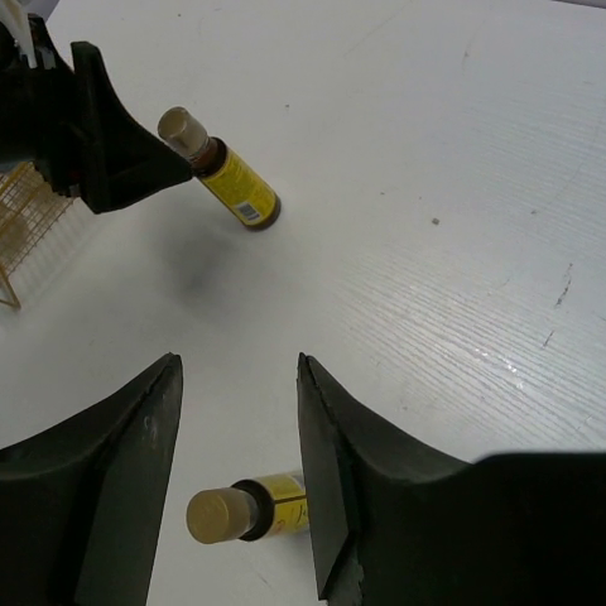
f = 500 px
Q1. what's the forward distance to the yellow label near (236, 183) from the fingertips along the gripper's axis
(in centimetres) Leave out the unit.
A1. 26.8

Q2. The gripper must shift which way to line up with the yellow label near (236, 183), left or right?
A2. left

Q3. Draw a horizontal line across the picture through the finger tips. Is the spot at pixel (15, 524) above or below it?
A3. below

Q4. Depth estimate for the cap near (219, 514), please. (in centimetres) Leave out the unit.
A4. 27.0

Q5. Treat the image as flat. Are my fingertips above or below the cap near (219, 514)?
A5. above

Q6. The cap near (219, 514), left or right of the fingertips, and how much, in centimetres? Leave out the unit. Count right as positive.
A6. -1.6

